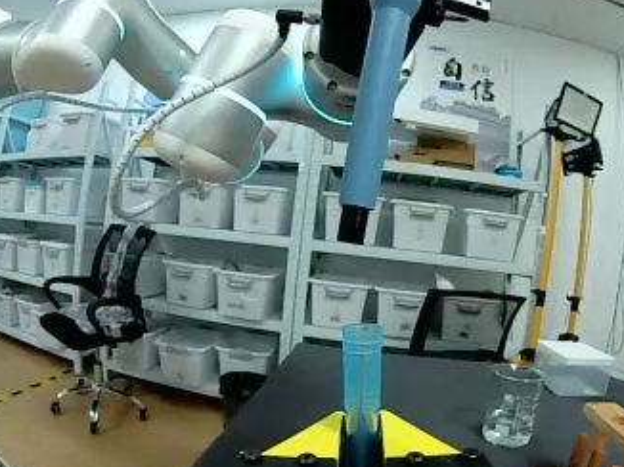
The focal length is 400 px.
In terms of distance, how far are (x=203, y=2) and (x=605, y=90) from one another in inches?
117.29

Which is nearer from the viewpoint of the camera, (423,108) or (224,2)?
(423,108)

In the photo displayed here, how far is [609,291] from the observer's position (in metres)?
2.082

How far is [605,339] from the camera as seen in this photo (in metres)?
2.059

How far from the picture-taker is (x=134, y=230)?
1.928 metres

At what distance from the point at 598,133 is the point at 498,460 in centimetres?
268.0

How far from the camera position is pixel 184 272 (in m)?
2.043

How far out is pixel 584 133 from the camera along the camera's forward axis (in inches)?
62.89

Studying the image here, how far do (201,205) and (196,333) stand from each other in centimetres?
74.6

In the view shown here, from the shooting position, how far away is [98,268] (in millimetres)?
1987

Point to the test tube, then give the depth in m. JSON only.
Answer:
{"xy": [360, 378], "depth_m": 0.099}

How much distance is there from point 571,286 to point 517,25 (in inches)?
71.61

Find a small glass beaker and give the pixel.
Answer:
(513, 402)

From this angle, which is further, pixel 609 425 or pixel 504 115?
pixel 504 115

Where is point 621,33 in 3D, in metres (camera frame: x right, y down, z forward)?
(2.013, -1.447, 1.894)

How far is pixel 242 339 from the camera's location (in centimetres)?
218.0

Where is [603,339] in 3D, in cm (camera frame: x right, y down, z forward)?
(188.9, 66.5, 206.2)

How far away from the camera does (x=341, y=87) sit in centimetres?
31.5

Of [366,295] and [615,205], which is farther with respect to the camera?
[615,205]
